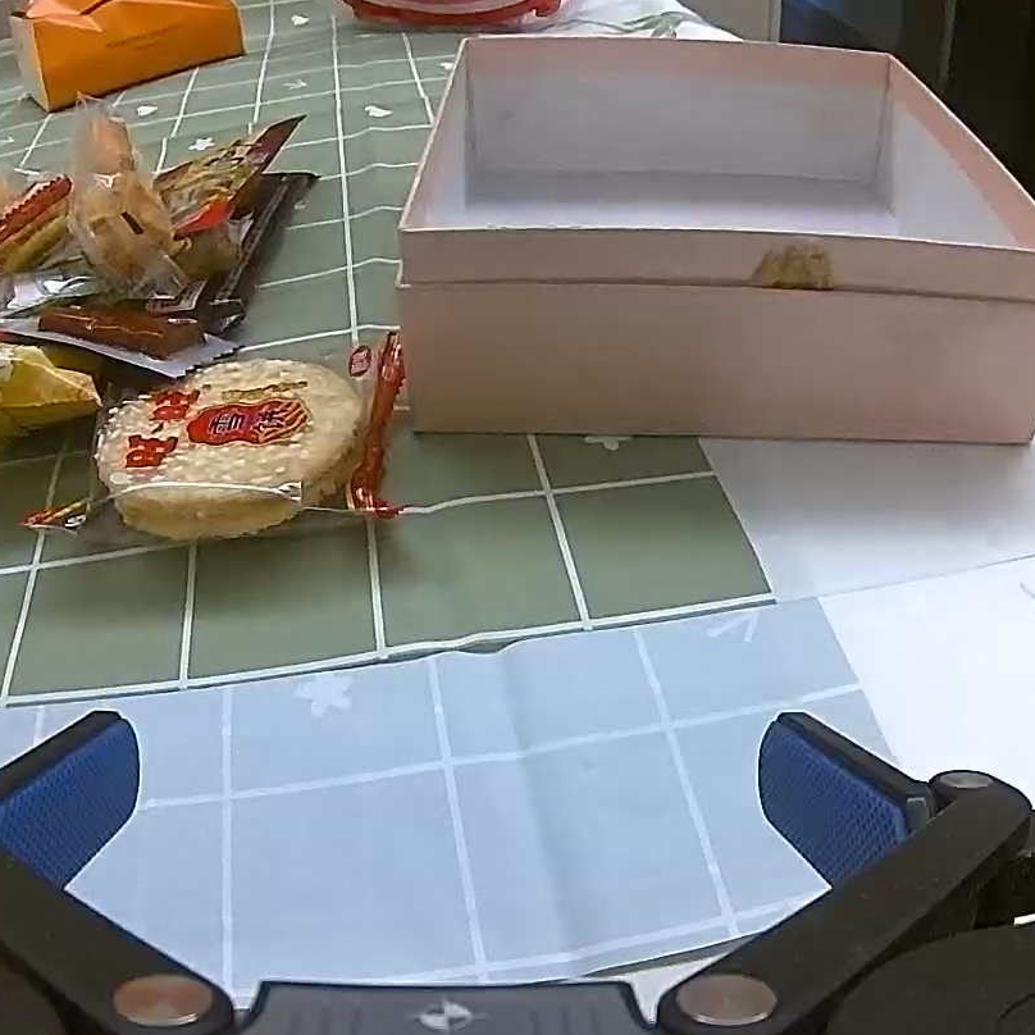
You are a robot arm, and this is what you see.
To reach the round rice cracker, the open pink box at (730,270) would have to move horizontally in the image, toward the left.
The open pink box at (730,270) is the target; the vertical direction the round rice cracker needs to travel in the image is up.
